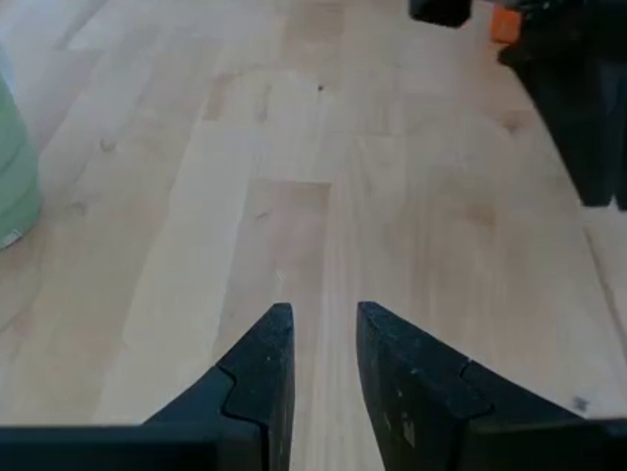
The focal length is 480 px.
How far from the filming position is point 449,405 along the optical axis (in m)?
0.063

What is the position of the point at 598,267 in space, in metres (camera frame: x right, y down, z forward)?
(0.145, 0.017, 0.255)

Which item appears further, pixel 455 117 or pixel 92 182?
pixel 455 117

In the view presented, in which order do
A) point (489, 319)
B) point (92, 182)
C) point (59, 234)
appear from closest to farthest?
point (489, 319) < point (59, 234) < point (92, 182)

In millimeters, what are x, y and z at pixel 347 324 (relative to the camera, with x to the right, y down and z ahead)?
(16, 42, 231)

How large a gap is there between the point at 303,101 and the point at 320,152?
0.053m

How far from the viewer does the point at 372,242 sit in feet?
0.856

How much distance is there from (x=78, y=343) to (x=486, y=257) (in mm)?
209

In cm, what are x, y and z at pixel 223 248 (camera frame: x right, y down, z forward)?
(-4.9, 0.7, 25.6)

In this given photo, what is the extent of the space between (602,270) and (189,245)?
21.5 cm

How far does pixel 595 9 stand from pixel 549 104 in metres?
0.044

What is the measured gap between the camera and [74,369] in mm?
212

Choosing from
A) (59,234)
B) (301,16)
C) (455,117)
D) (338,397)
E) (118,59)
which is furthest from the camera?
(301,16)

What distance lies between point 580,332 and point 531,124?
15.0 centimetres

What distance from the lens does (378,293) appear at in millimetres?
242

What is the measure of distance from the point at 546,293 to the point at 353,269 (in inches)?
3.76

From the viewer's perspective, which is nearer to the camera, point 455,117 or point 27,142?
point 27,142

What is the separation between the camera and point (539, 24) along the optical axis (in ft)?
0.644

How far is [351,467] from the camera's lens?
7.60 inches

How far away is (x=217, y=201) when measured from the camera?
276 mm

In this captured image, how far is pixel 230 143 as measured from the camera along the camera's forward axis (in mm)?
306

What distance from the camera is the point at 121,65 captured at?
14.07 inches

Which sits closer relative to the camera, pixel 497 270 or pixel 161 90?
pixel 497 270
